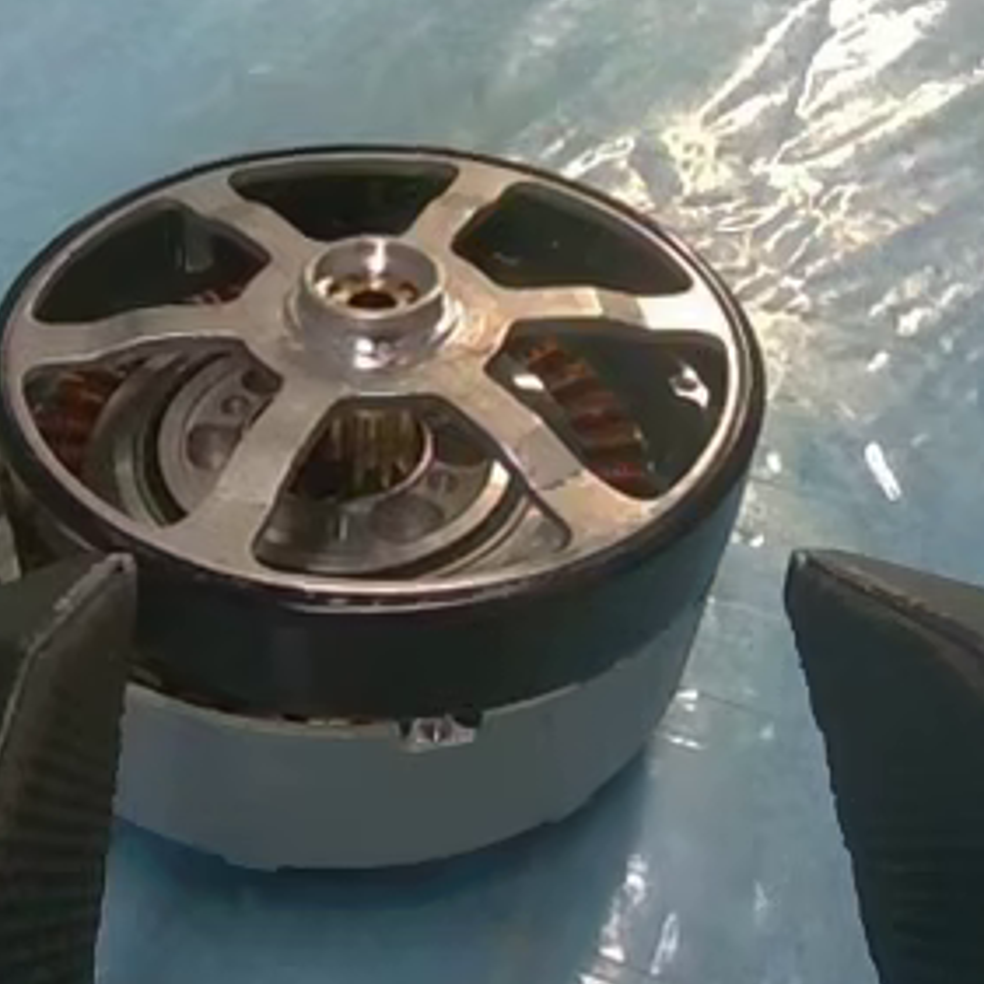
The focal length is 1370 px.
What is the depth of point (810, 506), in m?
0.209
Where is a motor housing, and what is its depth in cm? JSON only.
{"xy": [390, 761], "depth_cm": 14.1}
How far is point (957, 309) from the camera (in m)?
0.242
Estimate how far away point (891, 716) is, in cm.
8.7
